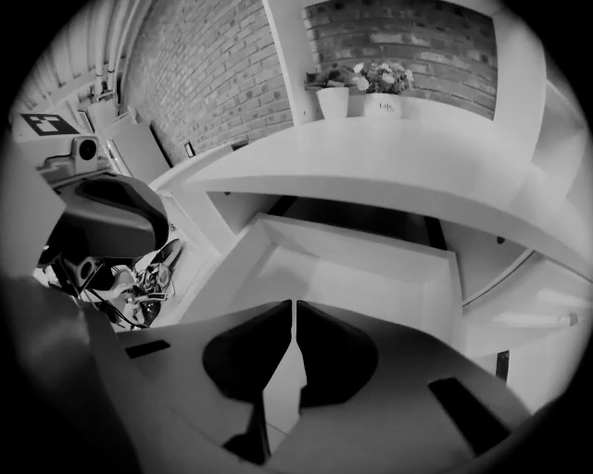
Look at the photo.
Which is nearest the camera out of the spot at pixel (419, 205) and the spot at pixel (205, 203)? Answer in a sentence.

The spot at pixel (419, 205) is in front.

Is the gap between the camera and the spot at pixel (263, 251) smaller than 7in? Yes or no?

No.

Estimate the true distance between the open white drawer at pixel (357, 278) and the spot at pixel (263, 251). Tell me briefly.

About 7.9in, straight-line.

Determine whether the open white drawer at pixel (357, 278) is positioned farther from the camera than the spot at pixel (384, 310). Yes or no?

Yes.

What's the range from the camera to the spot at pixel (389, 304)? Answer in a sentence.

The camera is 7.6in from the spot at pixel (389, 304).

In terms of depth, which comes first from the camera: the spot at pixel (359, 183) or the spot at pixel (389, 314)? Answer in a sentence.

It's the spot at pixel (359, 183).

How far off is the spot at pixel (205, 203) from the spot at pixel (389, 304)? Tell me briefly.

Roughly 14.2in.

